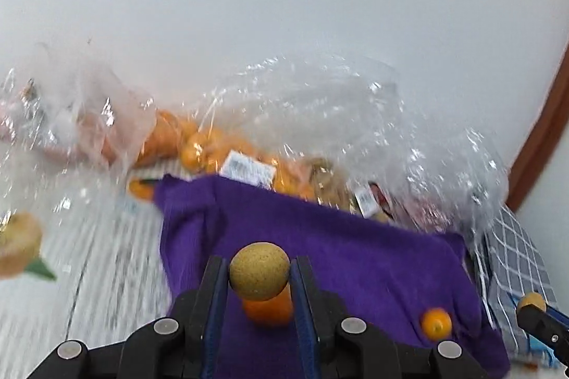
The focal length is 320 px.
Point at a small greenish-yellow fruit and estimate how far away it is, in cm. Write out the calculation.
Position in the image: (258, 269)
Edges: (259, 242), (259, 301)
Size in the image = 301 − 242 = 59 px
Actual size ≈ 2.3 cm
Depth = focal length × actual size ÷ size in the image = 320 × 2.3 ÷ 59 = 12.5 cm
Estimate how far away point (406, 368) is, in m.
0.065
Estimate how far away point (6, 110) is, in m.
0.210
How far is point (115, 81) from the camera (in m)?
0.281
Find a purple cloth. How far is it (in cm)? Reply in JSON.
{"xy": [388, 274], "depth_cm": 32.6}
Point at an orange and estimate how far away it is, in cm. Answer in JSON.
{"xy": [273, 312], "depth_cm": 21.7}
